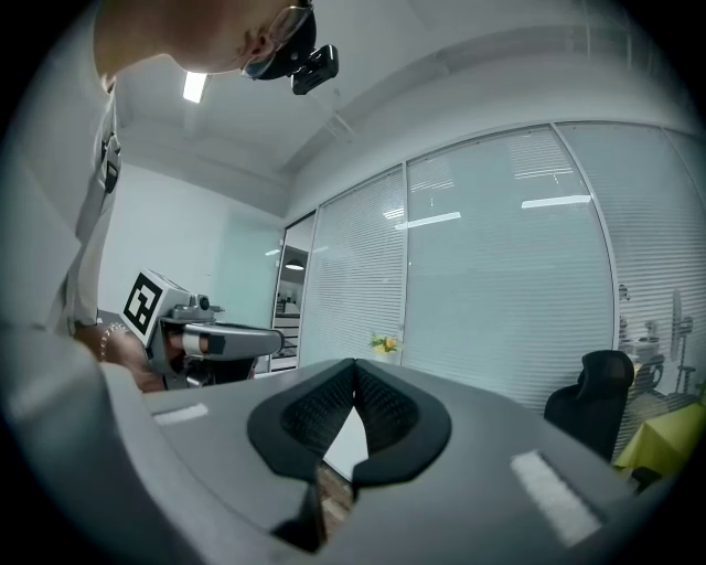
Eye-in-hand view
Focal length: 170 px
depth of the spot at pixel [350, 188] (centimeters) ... 155
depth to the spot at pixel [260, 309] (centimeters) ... 220
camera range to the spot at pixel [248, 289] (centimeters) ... 209
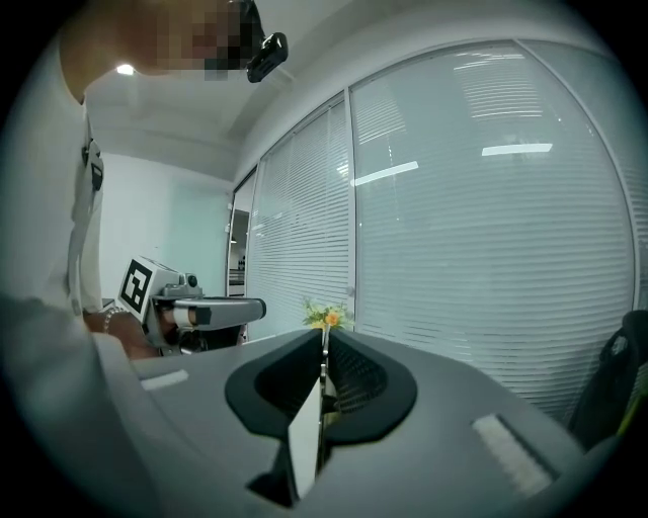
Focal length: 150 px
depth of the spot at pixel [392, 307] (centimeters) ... 49
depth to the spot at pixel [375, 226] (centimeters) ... 57
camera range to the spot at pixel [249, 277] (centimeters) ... 128
